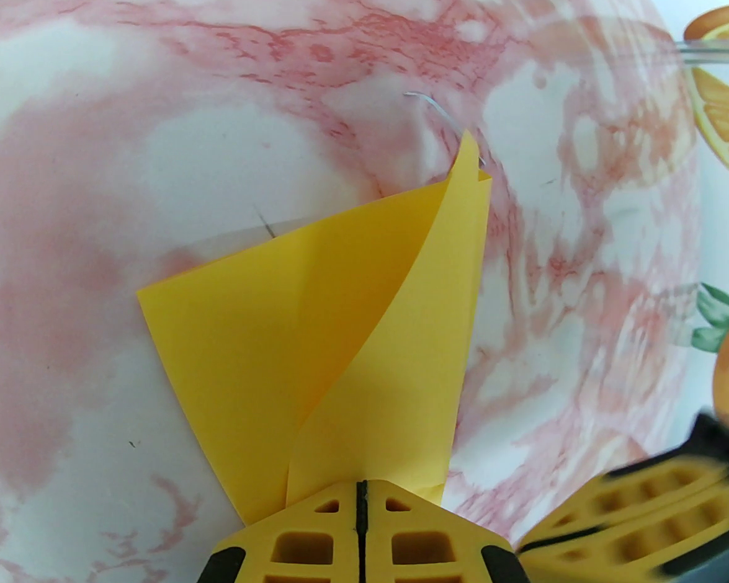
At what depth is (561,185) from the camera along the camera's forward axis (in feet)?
0.445

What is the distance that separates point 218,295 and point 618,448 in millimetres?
300

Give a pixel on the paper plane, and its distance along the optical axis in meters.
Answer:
(347, 343), 0.084 meters

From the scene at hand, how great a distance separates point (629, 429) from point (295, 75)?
0.322 m

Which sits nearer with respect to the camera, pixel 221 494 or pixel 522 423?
pixel 221 494

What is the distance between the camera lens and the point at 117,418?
6.0cm

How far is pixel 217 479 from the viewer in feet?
0.236

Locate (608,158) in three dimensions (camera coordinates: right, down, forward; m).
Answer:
(0.116, -0.063, 0.166)

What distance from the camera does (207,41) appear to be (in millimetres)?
60

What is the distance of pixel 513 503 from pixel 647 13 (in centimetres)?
42.8

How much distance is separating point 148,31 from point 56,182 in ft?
0.098

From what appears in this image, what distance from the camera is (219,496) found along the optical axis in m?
0.073

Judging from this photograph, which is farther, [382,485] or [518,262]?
[518,262]

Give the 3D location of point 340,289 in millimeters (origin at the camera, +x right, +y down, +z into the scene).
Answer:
(-5, 0, 82)

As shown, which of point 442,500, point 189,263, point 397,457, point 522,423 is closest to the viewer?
point 189,263

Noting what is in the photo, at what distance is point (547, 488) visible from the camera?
0.553 ft

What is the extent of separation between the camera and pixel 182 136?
2.40 inches

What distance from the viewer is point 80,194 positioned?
5.2cm
